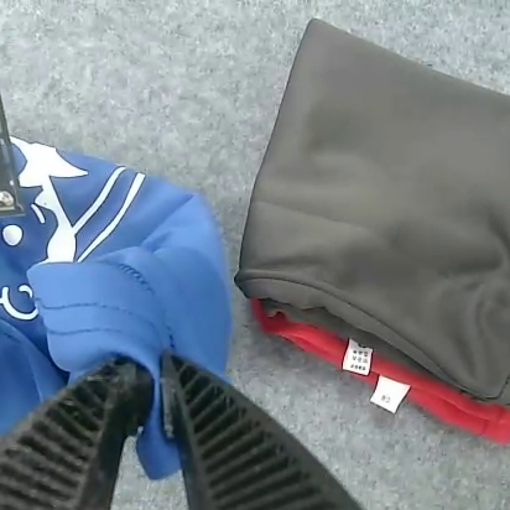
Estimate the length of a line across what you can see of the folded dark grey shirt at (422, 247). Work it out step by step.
Actual size: about 14.8 cm
Edge pixels: (375, 373), (483, 88)
Size in pixels = sqrt((483 - 375)^2 + (373 - 88)^2) = 305 px
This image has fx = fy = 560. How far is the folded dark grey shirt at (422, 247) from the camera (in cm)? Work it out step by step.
Depth = focal length * actual size / size in pixels = 560 * 14.8 / 305 = 27.2 cm
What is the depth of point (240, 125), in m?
0.30
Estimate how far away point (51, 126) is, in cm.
28.6
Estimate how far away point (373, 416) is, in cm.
30.0
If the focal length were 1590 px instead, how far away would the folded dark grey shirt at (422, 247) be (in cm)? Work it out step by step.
Depth = focal length * actual size / size in pixels = 1590 * 14.8 / 305 = 77.2 cm
